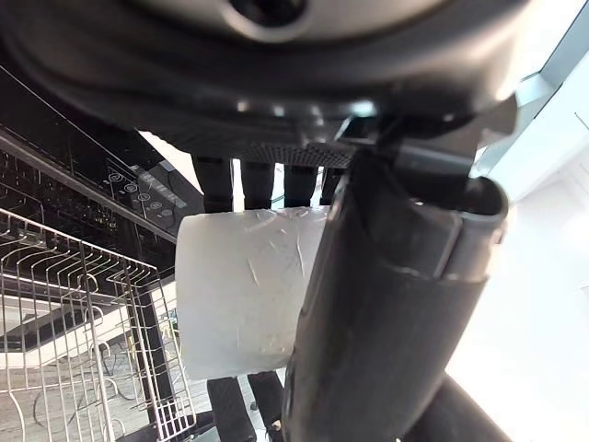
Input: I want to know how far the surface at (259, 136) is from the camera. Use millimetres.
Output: about 61 mm
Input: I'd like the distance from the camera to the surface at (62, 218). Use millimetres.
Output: about 363 mm
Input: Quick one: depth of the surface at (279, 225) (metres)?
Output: about 0.113 m
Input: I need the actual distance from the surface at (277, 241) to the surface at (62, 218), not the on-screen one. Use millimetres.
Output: about 399 mm
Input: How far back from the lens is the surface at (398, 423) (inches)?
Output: about 2.4 in
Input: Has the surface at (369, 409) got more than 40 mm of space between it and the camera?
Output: yes
